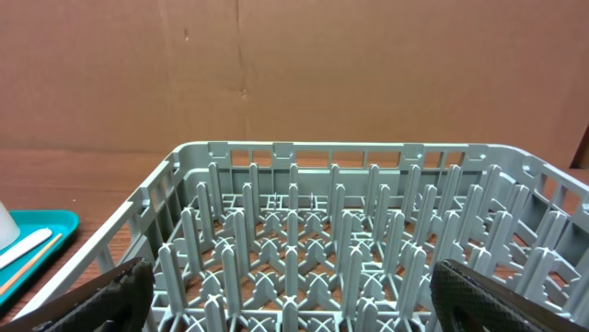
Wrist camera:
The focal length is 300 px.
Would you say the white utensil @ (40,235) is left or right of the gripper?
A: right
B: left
B
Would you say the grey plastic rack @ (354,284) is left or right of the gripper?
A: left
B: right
B
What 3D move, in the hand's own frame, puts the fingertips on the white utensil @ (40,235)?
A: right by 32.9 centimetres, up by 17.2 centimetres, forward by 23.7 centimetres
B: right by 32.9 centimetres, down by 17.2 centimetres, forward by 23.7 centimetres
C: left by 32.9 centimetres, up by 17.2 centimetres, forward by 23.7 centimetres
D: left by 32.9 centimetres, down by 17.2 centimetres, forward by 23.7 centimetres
D
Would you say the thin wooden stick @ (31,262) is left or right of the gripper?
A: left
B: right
A
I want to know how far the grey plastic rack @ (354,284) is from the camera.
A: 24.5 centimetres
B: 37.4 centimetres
A
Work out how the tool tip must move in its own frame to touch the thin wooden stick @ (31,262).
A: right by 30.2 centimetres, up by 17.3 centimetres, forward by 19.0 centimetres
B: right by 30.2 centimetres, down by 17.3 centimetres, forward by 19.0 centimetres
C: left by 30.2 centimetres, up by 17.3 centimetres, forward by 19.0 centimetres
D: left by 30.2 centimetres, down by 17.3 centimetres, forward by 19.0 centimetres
D
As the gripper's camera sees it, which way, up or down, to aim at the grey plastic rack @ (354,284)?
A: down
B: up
A
